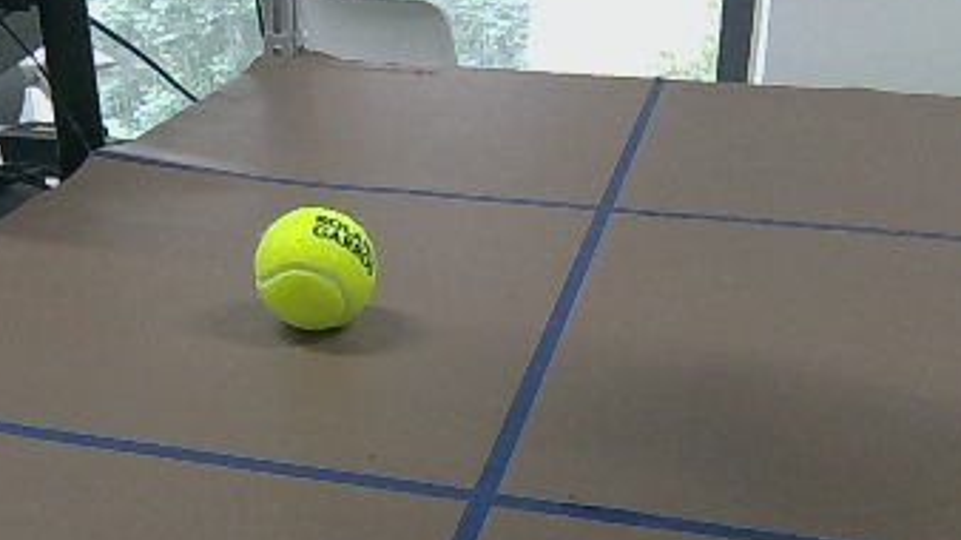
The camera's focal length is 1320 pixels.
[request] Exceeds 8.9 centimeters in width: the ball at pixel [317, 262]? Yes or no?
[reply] No
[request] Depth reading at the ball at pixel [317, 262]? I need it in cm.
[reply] 71.1 centimeters
